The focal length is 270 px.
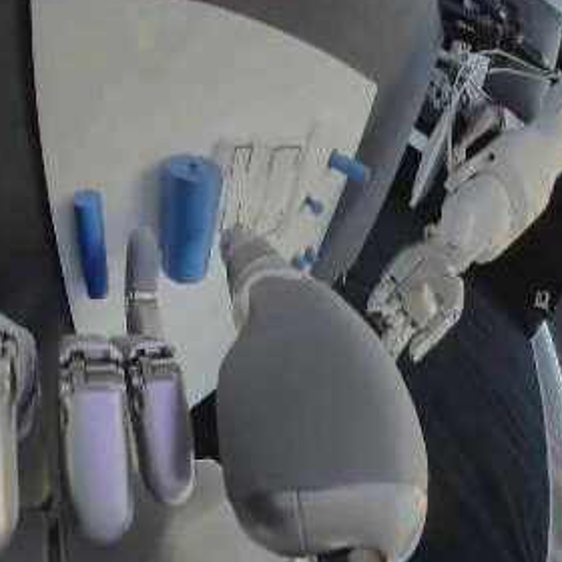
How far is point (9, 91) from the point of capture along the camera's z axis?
0.06 meters

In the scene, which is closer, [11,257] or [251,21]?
[11,257]

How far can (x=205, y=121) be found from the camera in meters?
0.15

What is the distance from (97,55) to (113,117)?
1.02 inches

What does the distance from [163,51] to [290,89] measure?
0.12 m

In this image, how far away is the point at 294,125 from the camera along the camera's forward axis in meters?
0.23

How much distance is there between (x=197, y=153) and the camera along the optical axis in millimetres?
156

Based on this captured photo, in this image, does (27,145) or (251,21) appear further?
(251,21)

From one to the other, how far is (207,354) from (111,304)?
173 millimetres

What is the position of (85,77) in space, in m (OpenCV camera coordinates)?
(-0.078, -0.075, 0.082)

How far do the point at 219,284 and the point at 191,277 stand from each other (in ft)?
0.28

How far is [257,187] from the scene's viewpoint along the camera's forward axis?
0.664 feet

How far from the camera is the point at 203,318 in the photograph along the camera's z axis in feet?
0.84

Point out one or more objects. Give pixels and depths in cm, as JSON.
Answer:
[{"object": "thick blue cylinder", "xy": [189, 217], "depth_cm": 13.6}, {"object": "thin blue rod", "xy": [93, 241], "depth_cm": 10.3}]

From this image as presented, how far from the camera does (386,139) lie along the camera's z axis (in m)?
0.49

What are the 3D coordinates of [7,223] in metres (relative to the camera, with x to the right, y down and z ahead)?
(-0.122, -0.025, 0.078)

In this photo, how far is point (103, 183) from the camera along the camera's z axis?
0.11 meters

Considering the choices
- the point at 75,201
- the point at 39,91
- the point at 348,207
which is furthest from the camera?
the point at 348,207
